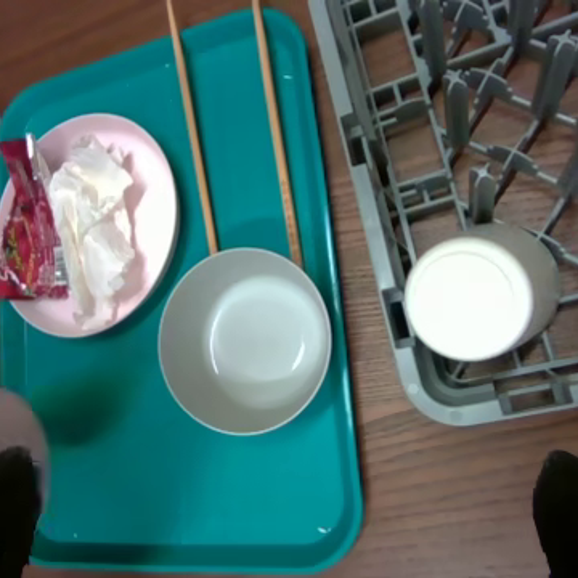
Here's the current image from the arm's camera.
Question: The empty bowl at (243, 341) is fixed in place; which horizontal direction should the smaller plate at (148, 174) be shifted to reach it?
Answer: right

Question: From the crumpled tissue at (93, 217) to the smaller plate at (148, 174): what is the 3D move in camera-relative left/right, up/down and forward/back? Measure in metres.
Answer: right: 0.047 / up: 0.034 / back: 0.008

Question: left or right: which way does the red-and-white wrapper go to reach the smaller plate at (148, 174)?
Answer: right

Question: Will the fingertips stop short of the empty bowl at (243, 341) if the gripper is pushed forward 0.6m? True or false?
Answer: False.

